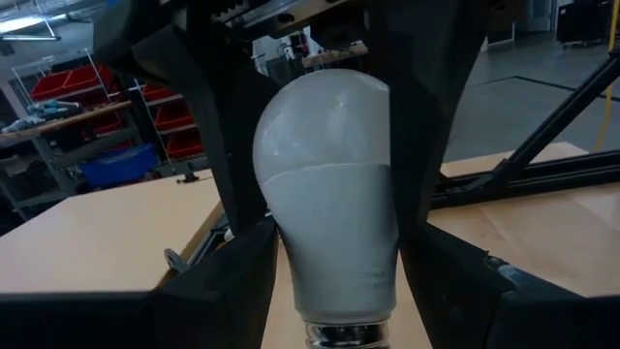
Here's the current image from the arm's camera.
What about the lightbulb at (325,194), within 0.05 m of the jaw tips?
Yes

